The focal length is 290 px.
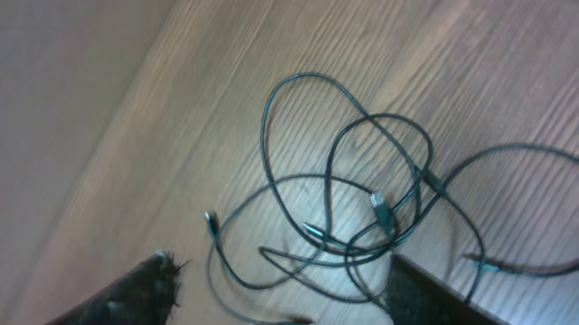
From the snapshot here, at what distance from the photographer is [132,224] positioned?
17.94 inches

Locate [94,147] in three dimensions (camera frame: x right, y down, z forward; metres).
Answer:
(-0.330, -0.023, 0.499)

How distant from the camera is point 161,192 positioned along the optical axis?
0.447 metres

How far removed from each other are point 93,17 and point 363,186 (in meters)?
0.434

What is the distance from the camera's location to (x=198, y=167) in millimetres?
434

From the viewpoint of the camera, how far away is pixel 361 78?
14.95 inches

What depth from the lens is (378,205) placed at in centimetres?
34.8

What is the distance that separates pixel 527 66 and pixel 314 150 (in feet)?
0.849

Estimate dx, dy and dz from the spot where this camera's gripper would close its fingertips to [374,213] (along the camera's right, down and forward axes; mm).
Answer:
(105, 29, 259)

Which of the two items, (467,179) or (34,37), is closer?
(467,179)

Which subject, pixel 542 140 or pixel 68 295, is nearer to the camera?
pixel 542 140

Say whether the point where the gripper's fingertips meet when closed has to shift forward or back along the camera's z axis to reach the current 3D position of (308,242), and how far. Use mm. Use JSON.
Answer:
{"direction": "forward", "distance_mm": 275}

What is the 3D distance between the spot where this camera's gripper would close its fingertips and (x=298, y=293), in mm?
304

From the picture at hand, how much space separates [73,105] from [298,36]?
1.159 ft

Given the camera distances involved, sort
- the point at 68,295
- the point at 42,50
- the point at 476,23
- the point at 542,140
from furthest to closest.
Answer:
the point at 68,295 > the point at 42,50 > the point at 476,23 > the point at 542,140

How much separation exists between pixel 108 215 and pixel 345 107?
408mm

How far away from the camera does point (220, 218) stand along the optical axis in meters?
0.413

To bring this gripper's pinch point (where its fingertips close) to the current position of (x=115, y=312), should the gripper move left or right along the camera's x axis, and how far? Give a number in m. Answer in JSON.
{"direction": "left", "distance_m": 0.036}

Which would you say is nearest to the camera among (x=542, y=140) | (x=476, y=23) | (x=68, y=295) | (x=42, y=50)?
(x=542, y=140)

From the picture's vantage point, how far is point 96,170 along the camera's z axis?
19.36 inches

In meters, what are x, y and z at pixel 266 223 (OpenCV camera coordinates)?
(-0.027, 0.083, 0.392)

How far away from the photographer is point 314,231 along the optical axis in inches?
14.56

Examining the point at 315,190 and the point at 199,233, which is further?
the point at 199,233

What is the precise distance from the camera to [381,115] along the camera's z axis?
365mm

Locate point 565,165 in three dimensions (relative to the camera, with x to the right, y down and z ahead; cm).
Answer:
(29.2, 0.5, 30.4)

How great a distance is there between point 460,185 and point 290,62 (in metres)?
0.266

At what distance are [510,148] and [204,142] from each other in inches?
15.29
